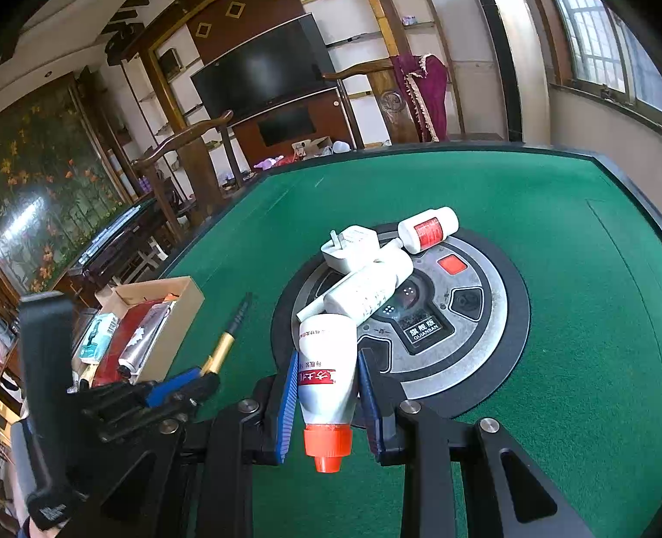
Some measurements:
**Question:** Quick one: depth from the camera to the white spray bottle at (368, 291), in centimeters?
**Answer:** It's 19.6 centimeters away.

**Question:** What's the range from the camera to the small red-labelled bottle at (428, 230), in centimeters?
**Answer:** 23.6 centimeters or so.

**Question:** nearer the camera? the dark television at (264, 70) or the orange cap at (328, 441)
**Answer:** The orange cap is closer.

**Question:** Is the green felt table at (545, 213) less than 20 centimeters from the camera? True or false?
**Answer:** False

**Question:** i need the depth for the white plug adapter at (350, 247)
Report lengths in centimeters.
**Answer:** Estimated at 25.4 centimeters.

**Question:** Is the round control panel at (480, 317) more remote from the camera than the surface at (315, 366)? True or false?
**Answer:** True

